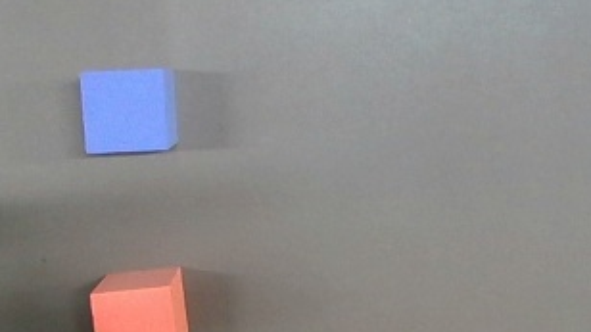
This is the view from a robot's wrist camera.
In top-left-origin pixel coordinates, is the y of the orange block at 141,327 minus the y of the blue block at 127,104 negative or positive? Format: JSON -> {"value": "positive"}
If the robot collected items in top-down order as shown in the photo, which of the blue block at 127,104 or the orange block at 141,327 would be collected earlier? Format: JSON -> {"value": "the blue block"}
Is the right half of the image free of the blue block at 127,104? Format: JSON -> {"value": "yes"}
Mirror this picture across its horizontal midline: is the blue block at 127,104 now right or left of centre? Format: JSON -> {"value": "left"}
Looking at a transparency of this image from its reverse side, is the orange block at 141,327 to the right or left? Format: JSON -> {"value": "right"}
